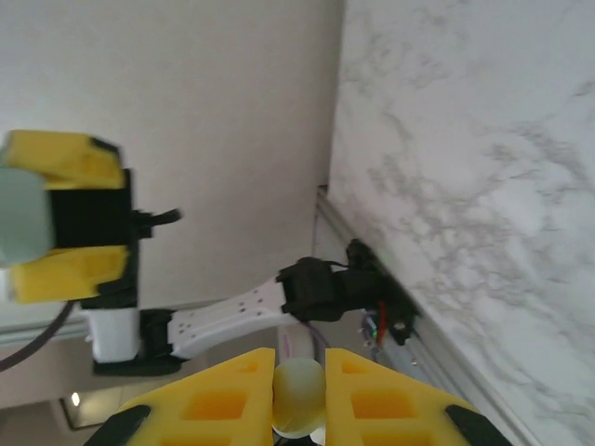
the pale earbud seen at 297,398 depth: 8 cm.
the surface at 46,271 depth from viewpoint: 16 cm.
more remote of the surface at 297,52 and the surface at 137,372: The surface at 297,52.
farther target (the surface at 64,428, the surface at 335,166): The surface at 64,428.
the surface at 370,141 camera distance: 57 cm.
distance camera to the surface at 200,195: 75 cm.
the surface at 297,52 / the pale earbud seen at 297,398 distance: 70 cm.
